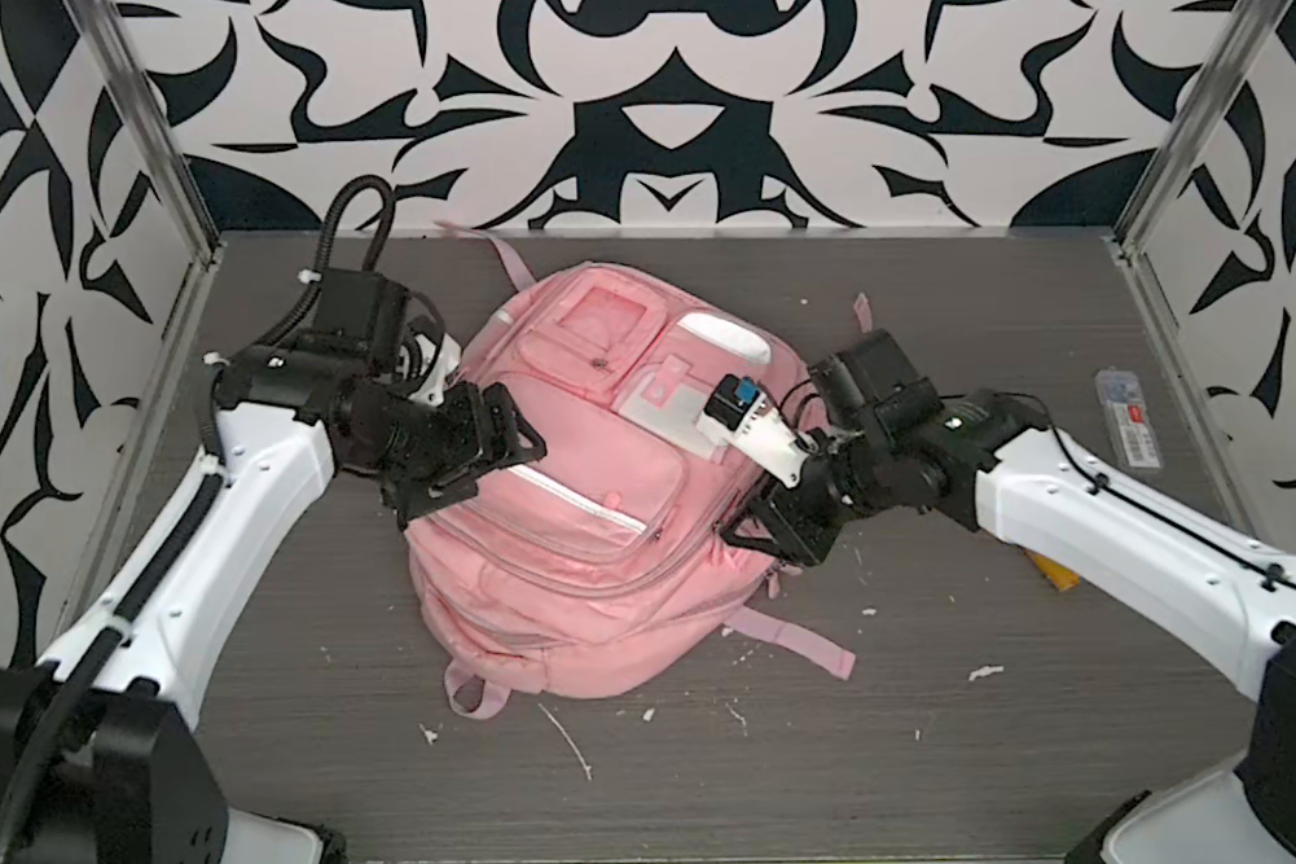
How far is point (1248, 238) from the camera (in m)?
1.067
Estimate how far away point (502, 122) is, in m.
1.164
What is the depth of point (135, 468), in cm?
108.7
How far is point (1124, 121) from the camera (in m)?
1.157
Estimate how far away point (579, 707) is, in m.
0.868
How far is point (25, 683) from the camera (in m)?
0.422
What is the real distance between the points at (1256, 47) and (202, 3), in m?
1.122
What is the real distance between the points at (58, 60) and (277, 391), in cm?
65.8
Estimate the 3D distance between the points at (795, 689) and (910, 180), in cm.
65.4
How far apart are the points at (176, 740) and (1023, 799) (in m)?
0.699
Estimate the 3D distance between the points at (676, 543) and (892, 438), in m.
0.266
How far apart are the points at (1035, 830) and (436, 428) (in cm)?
59.3
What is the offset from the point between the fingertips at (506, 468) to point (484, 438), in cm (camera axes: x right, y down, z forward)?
-0.4, -3.5, -9.5
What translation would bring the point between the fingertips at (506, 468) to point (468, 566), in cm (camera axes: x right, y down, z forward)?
-3.9, 9.2, 4.2
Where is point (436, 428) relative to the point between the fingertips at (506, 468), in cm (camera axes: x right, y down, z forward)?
-3.9, -4.3, -9.8
